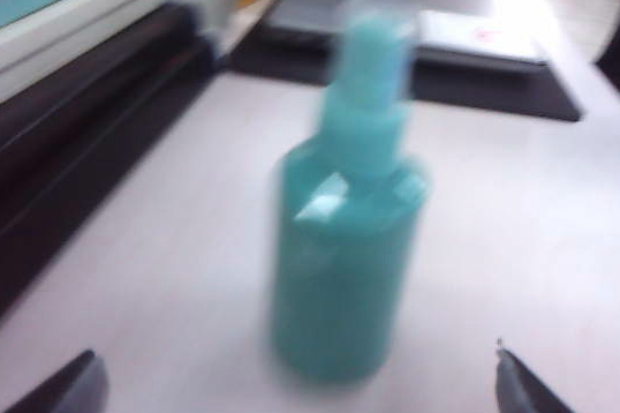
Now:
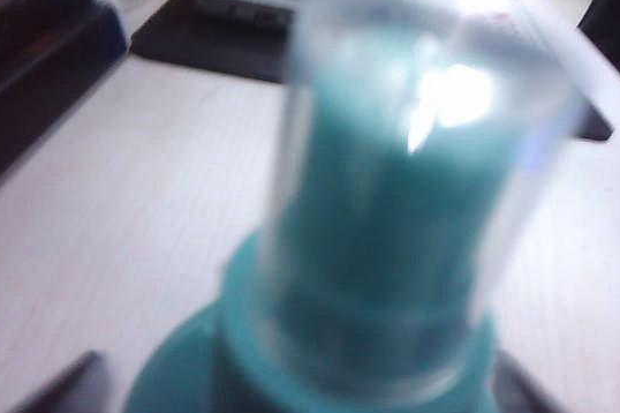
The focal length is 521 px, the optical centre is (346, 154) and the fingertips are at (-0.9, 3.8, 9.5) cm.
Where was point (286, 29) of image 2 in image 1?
[331, 49]
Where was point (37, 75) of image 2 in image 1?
[170, 83]
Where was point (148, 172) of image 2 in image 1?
[243, 141]
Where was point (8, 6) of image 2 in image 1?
[153, 38]
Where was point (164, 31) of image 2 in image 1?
[247, 54]
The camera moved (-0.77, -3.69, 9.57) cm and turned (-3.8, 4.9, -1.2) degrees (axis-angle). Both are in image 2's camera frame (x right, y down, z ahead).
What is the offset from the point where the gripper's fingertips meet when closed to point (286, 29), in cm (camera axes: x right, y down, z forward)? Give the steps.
Same point in image 1: (331, 49)
Lens distortion: small
Corrected for the turn = (331, 49) rotated by (3.8, -4.9, 1.2) degrees = (288, 11)
Disparity in y = 11 - 29 = -18 px
Pixels from centre = 11 - 154 = -143 px
Depth = (focal length * move down - pixels from centre * move ahead) / disparity = (521 * (-3.69) - (-143) * 9.57) / (-18) = (-1922.49 - (-1368.51)) / (-18) = -553.98 / (-18) = 30.8 cm
Right of the camera = (x - centre x) * depth / focal length = (286 - 346) * 30.8 / 521 = -3.5 cm
Down from the camera = (y - centre y) * depth / focal length = (29 - 154) * 30.8 / 521 = -7.4 cm
From the fingertips = (right, down, depth) - fingertips = (-3.5, -7.4, 30.8) - (-0.9, 3.8, 9.5) = (-2.6, -11.2, 21.3) cm
Between the fingers? no
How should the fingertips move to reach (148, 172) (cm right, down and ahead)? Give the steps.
Same point in image 1: (243, 141)
Lens distortion: small
Corrected for the turn = (243, 141) rotated by (3.8, -4.9, 1.2) degrees = (196, 103)
Disparity in y = 103 - 172 = -69 px
Pixels from centre = 103 - 154 = -51 px
Depth = (focal length * move down - pixels from centre * move ahead) / disparity = (521 * (-3.69) - (-51) * 9.57) / (-69) = (-1922.49 - (-488.07)) / (-69) = -1434.42 / (-69) = 20.8 cm
Right of the camera = (x - centre x) * depth / focal length = (148 - 346) * 20.8 / 521 = -7.9 cm
Down from the camera = (y - centre y) * depth / focal length = (172 - 154) * 20.8 / 521 = 0.7 cm
From the fingertips = (right, down, depth) - fingertips = (-7.9, 0.7, 20.8) - (-0.9, 3.8, 9.5) = (-7.0, -3.1, 11.3) cm
Between the fingers? no
